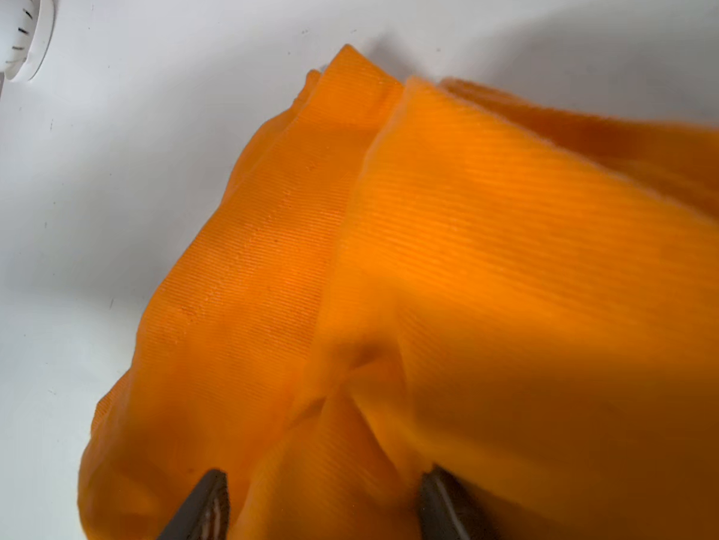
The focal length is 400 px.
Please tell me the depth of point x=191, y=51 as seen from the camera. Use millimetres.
Roughly 264 mm.
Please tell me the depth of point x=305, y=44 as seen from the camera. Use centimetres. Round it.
The camera is 20 cm from point x=305, y=44.
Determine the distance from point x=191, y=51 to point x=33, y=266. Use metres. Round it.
approx 0.26 m
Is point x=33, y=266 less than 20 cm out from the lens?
No.
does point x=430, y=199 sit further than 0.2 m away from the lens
No.
